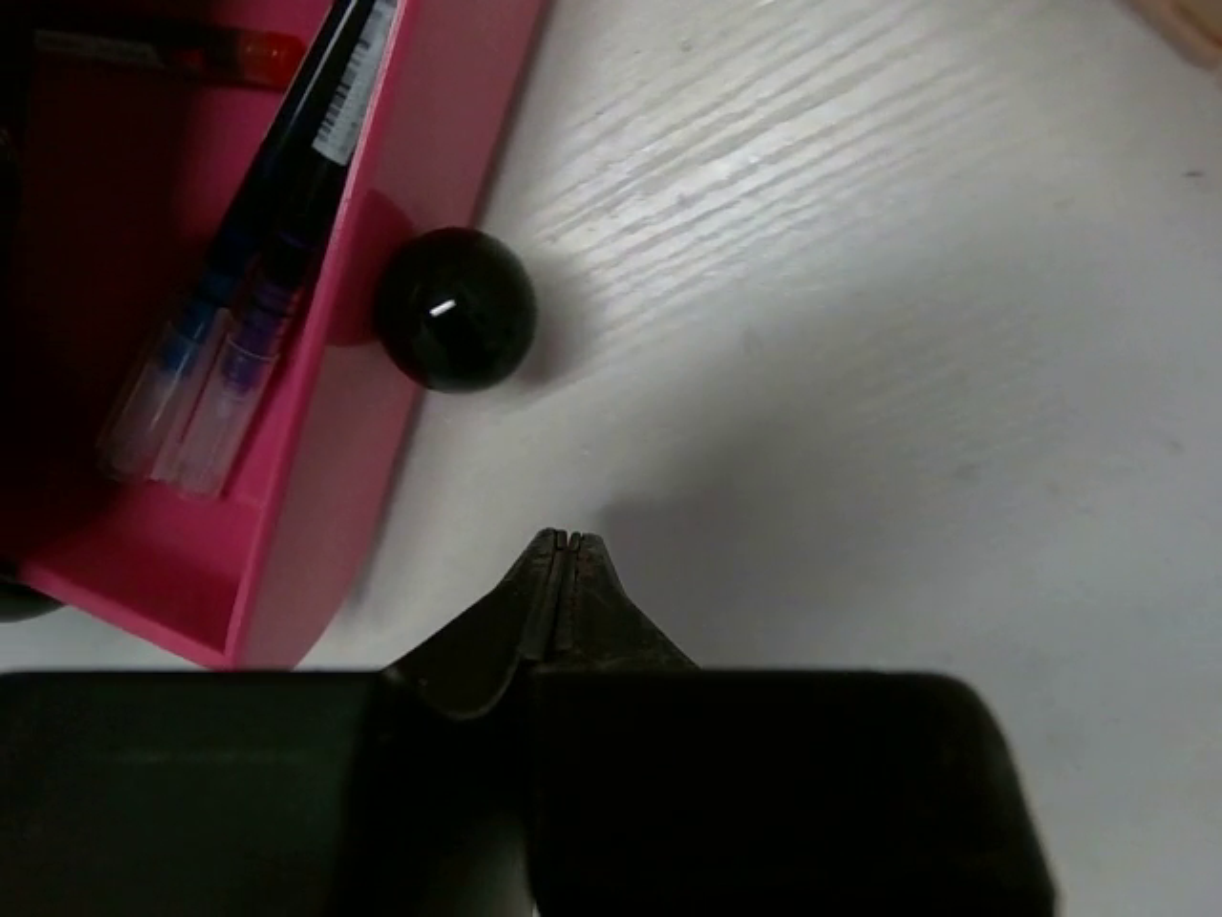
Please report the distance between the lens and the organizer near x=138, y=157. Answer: 16.4 centimeters
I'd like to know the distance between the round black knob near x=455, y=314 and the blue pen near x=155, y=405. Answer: 8.4 centimeters
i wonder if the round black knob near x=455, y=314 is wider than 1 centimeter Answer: yes
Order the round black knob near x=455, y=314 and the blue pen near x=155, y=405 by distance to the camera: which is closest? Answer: the round black knob
